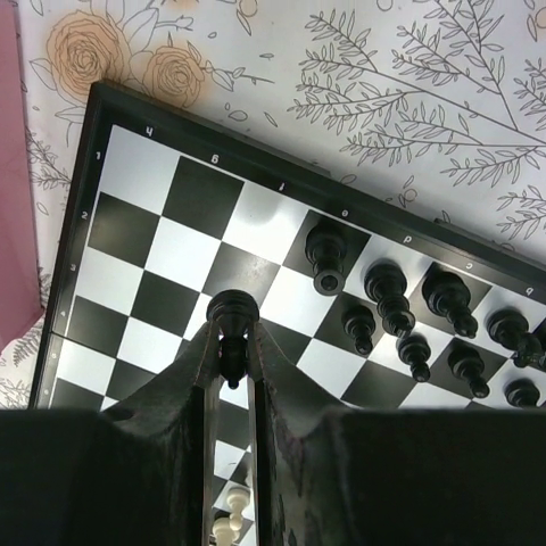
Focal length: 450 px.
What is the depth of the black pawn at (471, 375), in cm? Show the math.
Actual span ≈ 2.6 cm
Edges: (458, 348), (482, 397)
Apparent span = √((482 - 458)² + (397 - 348)²) = 55 px
Depth = focal length × actual span / apparent span = 450 × 2.6 / 55 = 21.3 cm
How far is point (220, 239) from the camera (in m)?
0.216
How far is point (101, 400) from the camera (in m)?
0.277
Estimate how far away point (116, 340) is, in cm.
25.4
